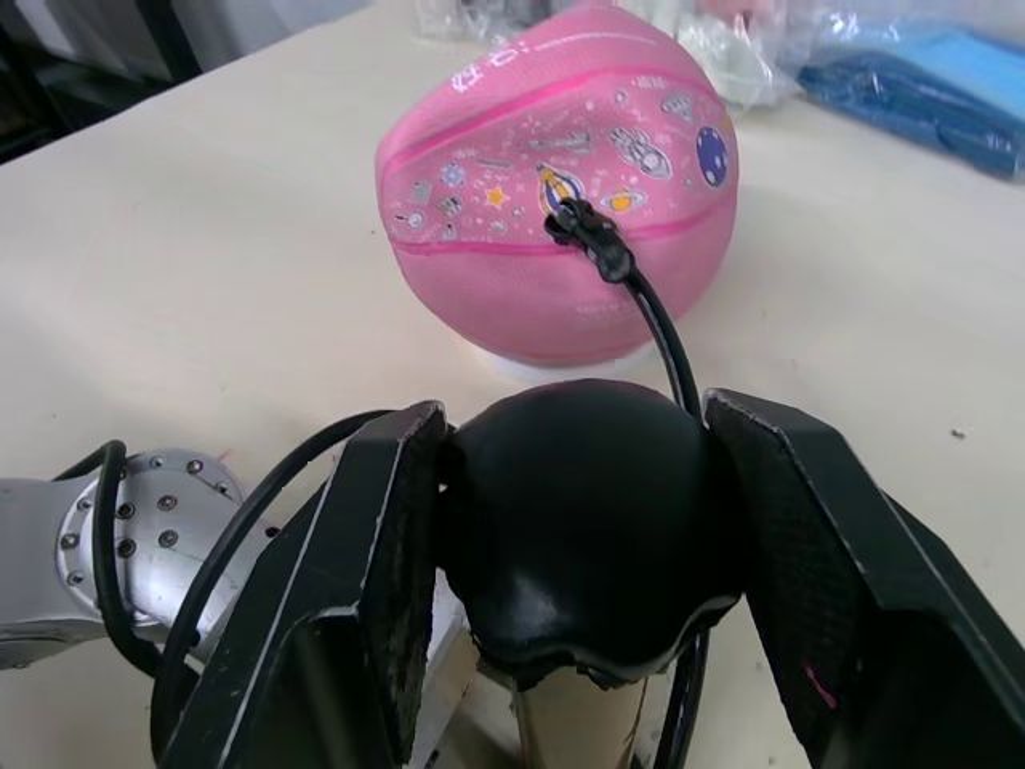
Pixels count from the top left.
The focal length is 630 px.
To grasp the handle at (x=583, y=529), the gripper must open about 4 cm.
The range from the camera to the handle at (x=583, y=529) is 8 cm.
